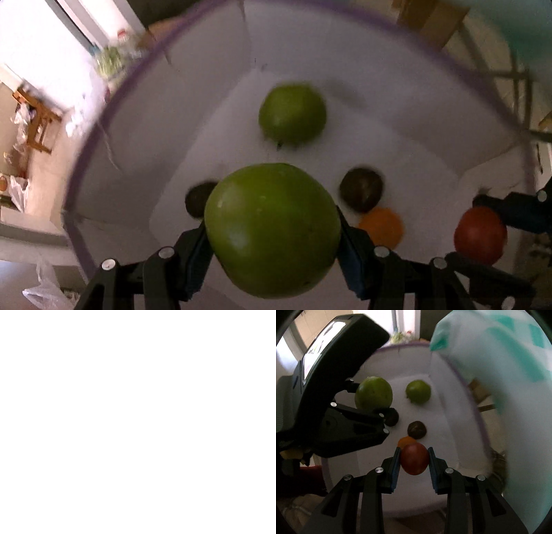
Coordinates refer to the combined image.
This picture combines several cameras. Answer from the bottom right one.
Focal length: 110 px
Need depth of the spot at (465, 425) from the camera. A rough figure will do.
8 inches.

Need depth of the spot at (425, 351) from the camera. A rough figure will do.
9 inches.

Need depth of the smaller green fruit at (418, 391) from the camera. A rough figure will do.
9 inches.

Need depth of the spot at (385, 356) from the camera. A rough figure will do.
9 inches.

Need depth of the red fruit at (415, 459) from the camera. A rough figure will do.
4 inches.

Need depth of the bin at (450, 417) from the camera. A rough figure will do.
10 inches.

